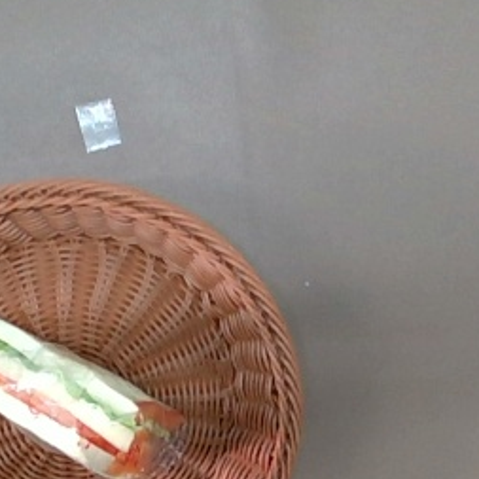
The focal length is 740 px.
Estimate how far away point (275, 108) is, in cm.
48.7
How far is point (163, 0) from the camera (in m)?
0.471
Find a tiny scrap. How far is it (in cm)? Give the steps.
Position in the image: (97, 120)
Opposite edges: (93, 103), (104, 149)
Apparent size = √((104 − 93)² + (149 − 103)²) = 47 px
True size ≈ 3.1 cm
Distance = focal length × true size / apparent size = 740 × 3.1 / 47 = 48.8 cm
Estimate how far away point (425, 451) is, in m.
0.539
